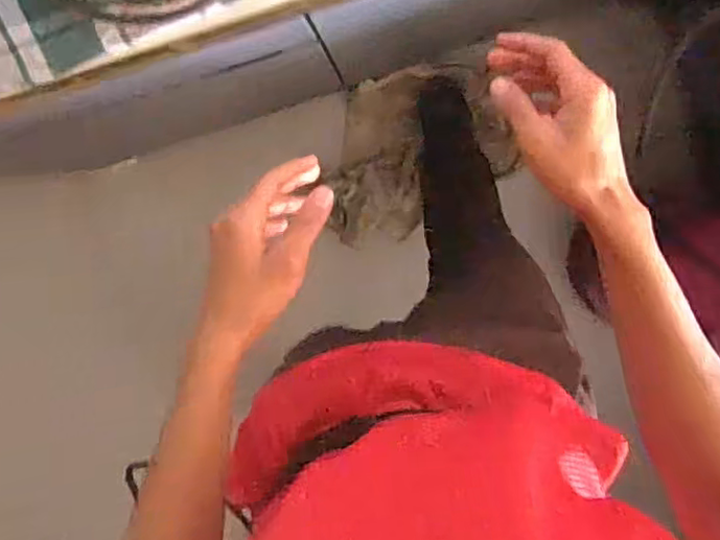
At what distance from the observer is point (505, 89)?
0.43 meters

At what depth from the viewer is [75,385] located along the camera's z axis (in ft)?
4.31

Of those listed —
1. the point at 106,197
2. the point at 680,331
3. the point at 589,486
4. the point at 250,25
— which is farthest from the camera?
the point at 106,197

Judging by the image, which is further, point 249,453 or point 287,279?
point 249,453

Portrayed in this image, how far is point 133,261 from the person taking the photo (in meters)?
1.31

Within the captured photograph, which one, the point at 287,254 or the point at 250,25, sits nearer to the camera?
the point at 287,254

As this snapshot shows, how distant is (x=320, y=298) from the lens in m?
1.37

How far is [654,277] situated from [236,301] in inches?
10.67

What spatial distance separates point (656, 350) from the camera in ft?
1.40

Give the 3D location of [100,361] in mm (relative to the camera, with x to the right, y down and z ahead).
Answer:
(-474, 157, 1307)

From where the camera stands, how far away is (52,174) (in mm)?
1215

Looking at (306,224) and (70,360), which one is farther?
(70,360)

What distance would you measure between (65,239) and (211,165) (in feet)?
0.97

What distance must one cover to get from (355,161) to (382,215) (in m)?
0.12

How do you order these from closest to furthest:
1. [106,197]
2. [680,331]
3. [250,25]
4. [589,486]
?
[680,331] < [589,486] < [250,25] < [106,197]

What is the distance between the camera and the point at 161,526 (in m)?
0.43

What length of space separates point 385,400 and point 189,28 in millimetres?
332

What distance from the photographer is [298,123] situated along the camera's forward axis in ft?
4.45

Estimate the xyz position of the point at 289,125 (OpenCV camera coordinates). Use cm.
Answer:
(-14.3, -30.5, 135.8)

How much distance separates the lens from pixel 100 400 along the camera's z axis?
4.344ft

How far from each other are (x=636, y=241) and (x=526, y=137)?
9.8 cm

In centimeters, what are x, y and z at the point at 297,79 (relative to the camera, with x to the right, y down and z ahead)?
(-12.6, -39.3, 132.1)

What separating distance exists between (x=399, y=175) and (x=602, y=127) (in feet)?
3.09
